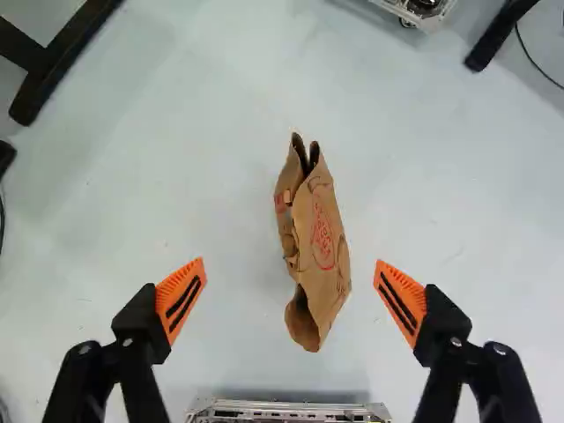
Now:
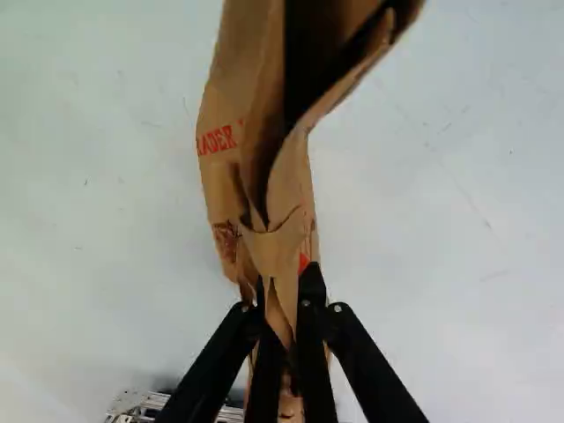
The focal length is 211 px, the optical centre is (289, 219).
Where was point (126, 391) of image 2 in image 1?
[198, 398]
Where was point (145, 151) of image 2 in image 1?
[204, 217]
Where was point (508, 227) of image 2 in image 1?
[446, 220]
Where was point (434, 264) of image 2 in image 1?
[403, 256]
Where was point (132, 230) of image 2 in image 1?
hidden
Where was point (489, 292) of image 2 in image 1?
[453, 269]
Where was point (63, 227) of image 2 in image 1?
[152, 275]
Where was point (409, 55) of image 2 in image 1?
[344, 137]
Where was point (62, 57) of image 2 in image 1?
[153, 174]
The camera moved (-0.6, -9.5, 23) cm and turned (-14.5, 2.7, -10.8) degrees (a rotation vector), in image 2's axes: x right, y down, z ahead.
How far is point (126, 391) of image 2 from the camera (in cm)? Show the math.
In image 1: (198, 398)
Lens distortion: too large to triangulate
Depth ≈ 46.8 cm
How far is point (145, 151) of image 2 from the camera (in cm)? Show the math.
In image 1: (204, 217)
Lens distortion: small
Without the rotation = (204, 217) rotated by (14.5, -2.7, 10.8) degrees = (195, 144)
Shift in x = 195 - 145 = 50 px
Pixels from centre = 195 - 289 = -94 px
Depth = (focal length · move right - pixels from centre · move ahead) / shift = (211 · (-0.6) - (-94) · 23) / 50 = (-126.6 - (-2162)) / 50 = 2035.4 / 50 = 40.7 cm
